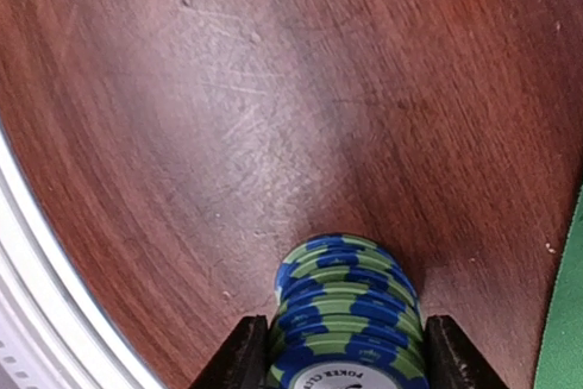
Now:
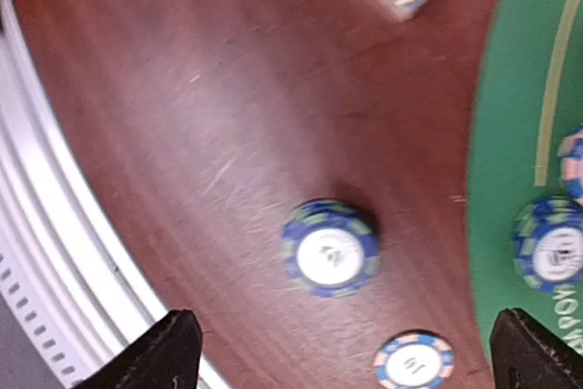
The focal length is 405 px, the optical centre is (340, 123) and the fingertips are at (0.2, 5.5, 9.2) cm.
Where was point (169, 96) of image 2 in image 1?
[118, 52]
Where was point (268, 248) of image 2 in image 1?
[256, 292]
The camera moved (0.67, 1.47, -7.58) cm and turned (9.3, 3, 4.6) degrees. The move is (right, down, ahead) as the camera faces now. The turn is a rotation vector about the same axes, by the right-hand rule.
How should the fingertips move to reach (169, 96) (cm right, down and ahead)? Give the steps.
In image 1: (118, 52)
Lens distortion: too large to triangulate
Estimated depth ≈ 18.5 cm
Right of the camera ≈ -8.3 cm
Down from the camera ≈ -1.3 cm
From the fingertips = (right, down, depth) − fingertips = (-8.3, -1.3, 18.5) − (0.2, 5.5, 9.2) = (-8.5, -6.8, 9.3) cm
Between the fingers? no
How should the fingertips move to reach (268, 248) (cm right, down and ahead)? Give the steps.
In image 1: (256, 292)
Lens distortion: large, but it mostly cancels out here
With the camera's turn undone = (256, 292) rotated by (-9.3, -3, -4.6) degrees = (243, 386)
Parallax in y = 386 − 248 = 138 px
Pixels from centre = 386 − 123 = 263 px
Depth = (focal length × move down − pixels from centre × move ahead) / parallax = (405 × 1.47 − 263 × (-7.58)) / 138 = (595.35 − (-1993.54)) / 138 = 2588.89 / 138 = 18.8 cm
Right of the camera ≈ -3.5 cm
Down from the camera ≈ 6.0 cm
From the fingertips = (right, down, depth) − fingertips = (-3.5, 6.0, 18.8) − (0.2, 5.5, 9.2) = (-3.7, 0.5, 9.6) cm
Between the fingers? no
